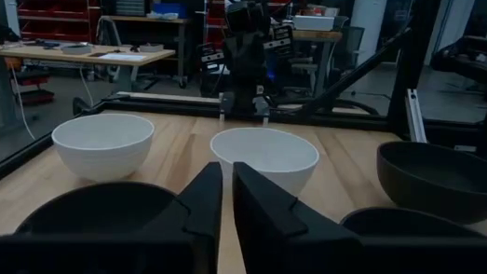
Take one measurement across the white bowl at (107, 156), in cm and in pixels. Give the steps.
True span ≈ 12.3 cm
Opposite edges: (56, 147), (149, 147)
Apparent span = 149 - 56 = 93 px
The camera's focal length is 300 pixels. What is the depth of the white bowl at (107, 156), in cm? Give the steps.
Depth = focal length · true span / apparent span = 300 · 12.3 / 93 = 39.7 cm
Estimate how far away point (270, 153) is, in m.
0.485
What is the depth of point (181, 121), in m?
0.719
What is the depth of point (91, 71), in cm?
459.1
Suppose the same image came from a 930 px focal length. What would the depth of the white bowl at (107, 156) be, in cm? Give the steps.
Depth = focal length · true span / apparent span = 930 · 12.3 / 93 = 123.0 cm
